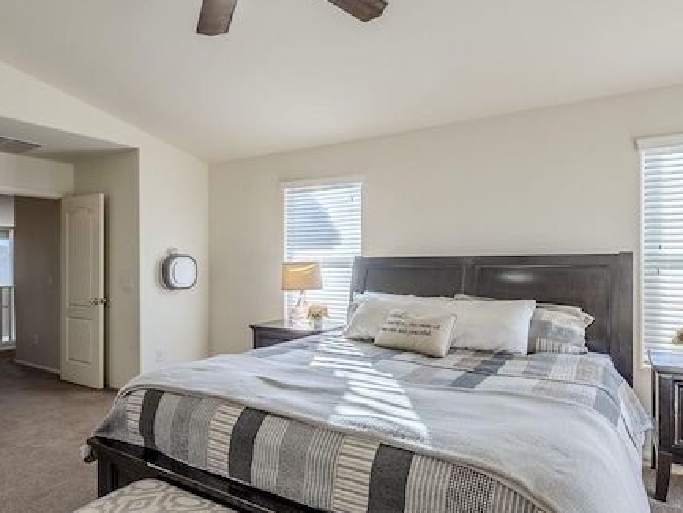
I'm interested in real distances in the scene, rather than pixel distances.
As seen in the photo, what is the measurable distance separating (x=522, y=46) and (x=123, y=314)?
4167mm

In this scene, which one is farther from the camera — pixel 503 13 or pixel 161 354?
pixel 161 354

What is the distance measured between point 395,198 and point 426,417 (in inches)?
105

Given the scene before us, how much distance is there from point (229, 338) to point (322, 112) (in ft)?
8.57

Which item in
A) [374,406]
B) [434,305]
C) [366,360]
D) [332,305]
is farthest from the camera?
[332,305]

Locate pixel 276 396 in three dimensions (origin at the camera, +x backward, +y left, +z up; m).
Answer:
(-1.65, 0.23, -0.51)

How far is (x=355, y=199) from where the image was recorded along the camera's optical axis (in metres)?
4.16

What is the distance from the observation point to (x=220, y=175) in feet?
16.6

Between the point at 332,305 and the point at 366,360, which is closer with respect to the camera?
the point at 366,360

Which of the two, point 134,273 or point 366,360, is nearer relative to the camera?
point 366,360

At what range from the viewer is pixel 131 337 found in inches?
179

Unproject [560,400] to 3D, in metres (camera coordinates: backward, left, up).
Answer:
(-1.60, -0.77, -0.50)

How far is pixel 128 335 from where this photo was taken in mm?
4581

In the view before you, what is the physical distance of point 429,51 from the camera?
2858 millimetres

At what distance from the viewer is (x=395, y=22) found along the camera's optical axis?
265 centimetres

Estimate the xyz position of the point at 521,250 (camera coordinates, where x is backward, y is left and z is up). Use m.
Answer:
(-3.35, -1.30, 0.04)

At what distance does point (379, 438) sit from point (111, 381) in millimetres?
4283

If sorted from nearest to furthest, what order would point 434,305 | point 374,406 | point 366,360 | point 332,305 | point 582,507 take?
point 582,507
point 374,406
point 366,360
point 434,305
point 332,305

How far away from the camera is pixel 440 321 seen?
262 centimetres

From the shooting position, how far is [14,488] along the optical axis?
2590mm

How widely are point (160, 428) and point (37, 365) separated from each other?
5.09m

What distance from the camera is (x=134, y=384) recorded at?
1.96m

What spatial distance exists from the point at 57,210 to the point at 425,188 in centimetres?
448
